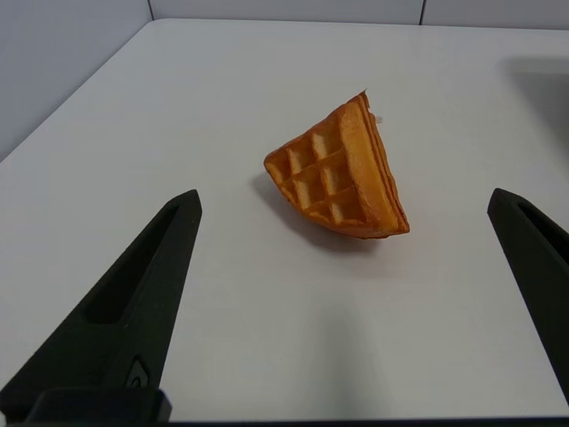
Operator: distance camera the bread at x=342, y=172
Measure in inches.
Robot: around 8.9 inches
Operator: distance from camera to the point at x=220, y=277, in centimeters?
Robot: around 23.1 centimeters
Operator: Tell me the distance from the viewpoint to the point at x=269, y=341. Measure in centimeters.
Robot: around 19.6 centimeters
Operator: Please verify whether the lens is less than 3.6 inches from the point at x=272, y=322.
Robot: no
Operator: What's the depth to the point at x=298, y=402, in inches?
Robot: around 6.7 inches
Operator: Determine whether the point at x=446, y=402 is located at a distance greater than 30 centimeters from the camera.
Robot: no
